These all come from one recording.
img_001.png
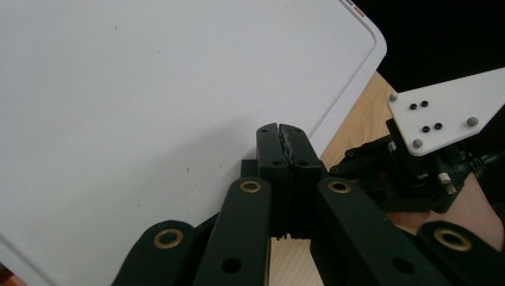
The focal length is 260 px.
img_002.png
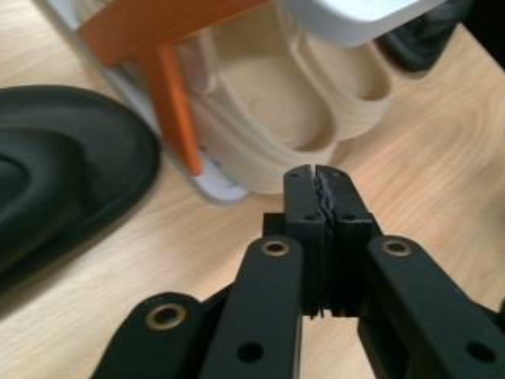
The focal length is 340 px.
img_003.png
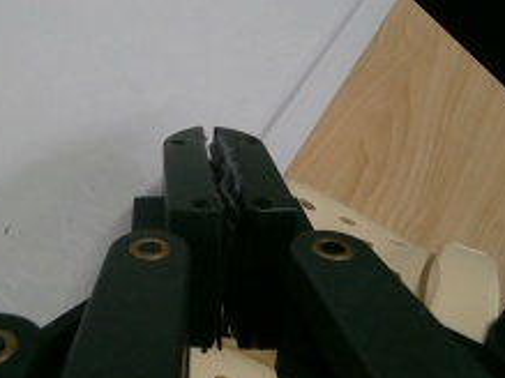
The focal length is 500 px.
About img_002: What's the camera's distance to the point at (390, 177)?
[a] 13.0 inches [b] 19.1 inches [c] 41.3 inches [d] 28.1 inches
a
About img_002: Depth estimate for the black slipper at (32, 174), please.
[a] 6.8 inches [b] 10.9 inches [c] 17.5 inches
a
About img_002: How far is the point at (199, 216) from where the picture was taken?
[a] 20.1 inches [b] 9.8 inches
b
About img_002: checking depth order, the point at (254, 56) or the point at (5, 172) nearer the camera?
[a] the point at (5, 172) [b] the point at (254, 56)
a
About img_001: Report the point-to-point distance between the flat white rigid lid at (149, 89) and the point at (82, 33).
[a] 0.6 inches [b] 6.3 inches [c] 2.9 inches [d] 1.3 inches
d
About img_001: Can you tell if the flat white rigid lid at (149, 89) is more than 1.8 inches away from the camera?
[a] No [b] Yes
b
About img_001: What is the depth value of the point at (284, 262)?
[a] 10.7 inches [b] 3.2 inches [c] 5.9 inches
a
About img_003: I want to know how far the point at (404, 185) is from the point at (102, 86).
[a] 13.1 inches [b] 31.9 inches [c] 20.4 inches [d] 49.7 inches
a
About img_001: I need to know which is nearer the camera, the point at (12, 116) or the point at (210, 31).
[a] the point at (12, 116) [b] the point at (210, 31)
a
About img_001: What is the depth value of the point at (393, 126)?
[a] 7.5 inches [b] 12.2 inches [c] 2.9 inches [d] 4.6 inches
a
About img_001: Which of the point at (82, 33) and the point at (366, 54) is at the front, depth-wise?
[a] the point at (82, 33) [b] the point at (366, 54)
a
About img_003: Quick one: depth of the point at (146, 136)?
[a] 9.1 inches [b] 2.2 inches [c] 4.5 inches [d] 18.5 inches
c
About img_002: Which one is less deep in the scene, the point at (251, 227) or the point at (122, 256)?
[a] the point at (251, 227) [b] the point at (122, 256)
b
